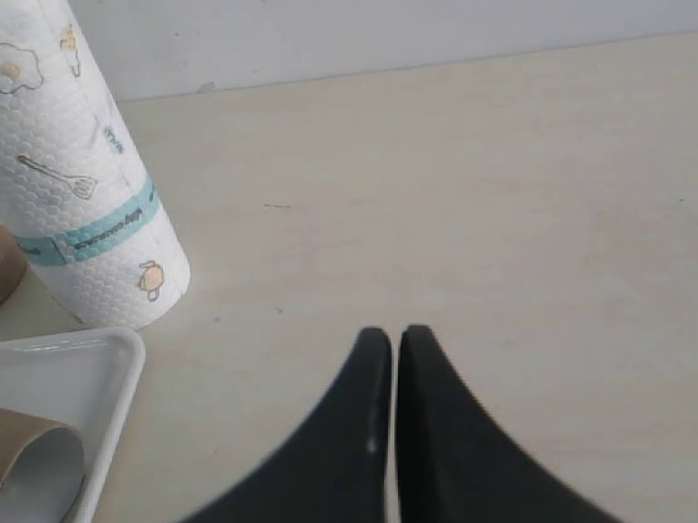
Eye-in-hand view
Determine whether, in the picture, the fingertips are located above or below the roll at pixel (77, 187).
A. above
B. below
B.
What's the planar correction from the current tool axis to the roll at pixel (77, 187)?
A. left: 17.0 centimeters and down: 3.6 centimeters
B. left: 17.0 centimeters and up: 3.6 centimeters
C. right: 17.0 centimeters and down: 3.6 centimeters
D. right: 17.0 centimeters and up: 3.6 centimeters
A.
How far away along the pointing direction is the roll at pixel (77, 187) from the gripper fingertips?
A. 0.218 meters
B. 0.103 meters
A.
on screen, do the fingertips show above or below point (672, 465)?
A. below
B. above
B.
